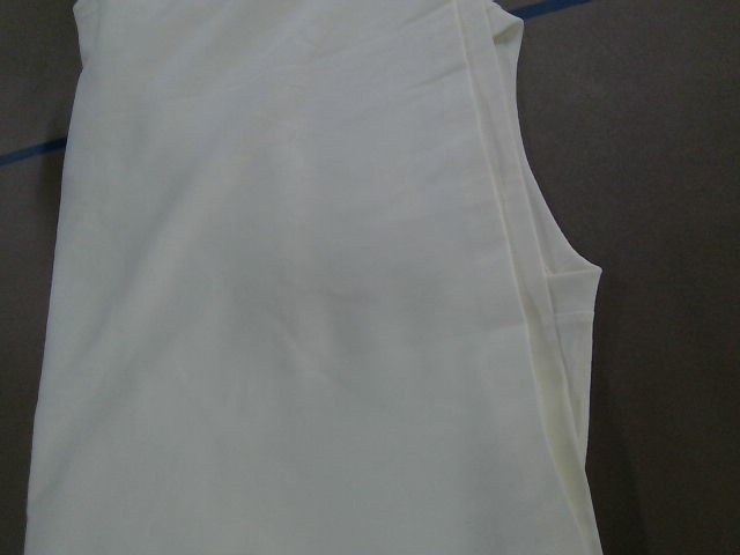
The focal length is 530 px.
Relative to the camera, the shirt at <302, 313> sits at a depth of 30.9 centimetres.
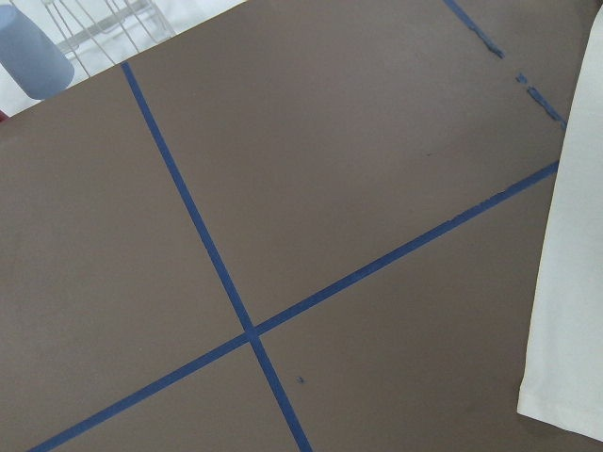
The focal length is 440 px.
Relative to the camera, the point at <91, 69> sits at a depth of 69.4 centimetres.
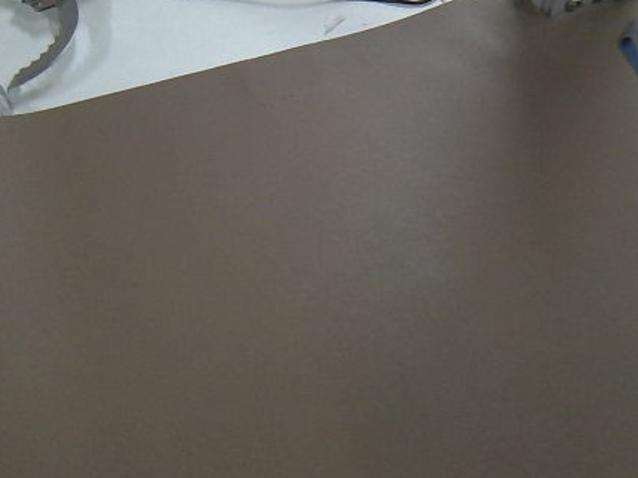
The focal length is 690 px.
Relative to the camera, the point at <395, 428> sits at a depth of 24.9 centimetres.
